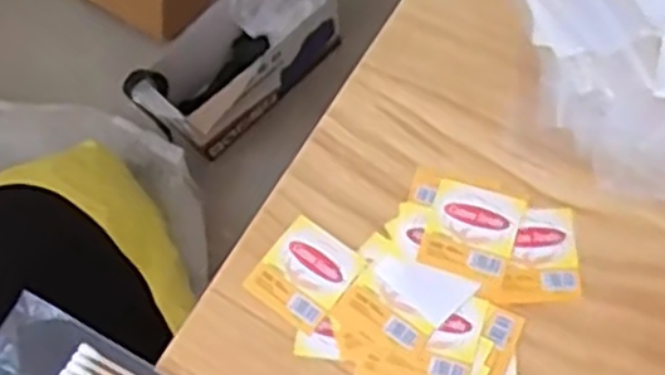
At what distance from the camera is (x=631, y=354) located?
376mm

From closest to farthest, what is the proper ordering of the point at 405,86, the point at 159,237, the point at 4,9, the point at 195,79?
the point at 405,86, the point at 159,237, the point at 195,79, the point at 4,9

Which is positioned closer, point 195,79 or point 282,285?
point 282,285

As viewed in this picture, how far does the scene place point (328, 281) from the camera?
15.61 inches

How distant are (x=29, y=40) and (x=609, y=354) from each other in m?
1.001

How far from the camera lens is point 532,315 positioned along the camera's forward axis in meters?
0.384

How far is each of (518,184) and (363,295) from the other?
0.086 m

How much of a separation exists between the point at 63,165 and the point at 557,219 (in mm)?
591

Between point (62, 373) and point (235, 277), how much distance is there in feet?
0.282

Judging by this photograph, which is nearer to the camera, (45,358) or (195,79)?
(45,358)

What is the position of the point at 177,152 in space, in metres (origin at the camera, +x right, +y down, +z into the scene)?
(-0.166, -0.037, 0.958)

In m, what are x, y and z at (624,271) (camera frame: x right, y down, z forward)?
(0.127, 0.037, 0.390)

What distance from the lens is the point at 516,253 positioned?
1.295 feet

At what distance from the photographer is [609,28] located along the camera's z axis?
41.0 cm

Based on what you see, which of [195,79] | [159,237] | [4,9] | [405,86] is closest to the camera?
[405,86]

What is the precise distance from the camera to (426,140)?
422 mm

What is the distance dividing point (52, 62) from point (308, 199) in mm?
865

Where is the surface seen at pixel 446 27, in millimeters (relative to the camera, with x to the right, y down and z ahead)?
(56, -78, 442)

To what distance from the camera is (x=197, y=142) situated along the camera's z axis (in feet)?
3.158

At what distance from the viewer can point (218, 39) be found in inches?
39.66

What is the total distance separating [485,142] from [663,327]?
113 mm

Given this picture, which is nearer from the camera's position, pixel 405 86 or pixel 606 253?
pixel 606 253

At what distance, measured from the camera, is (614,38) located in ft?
1.335
